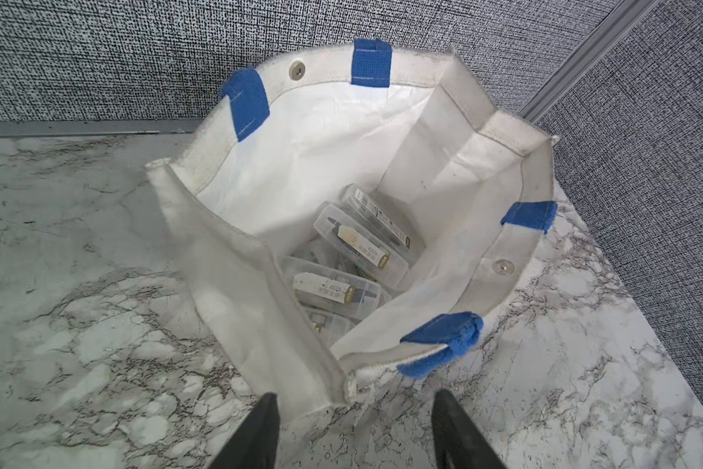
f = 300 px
Operator: Aligning with the canvas bag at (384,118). Lateral correction? Vertical correction?
Robot: right by 3.7 cm / up by 4.6 cm
Operator: How far forward along the gripper's pointing direction does the canvas bag sit relative to the gripper's fingertips?
Robot: about 27.7 cm
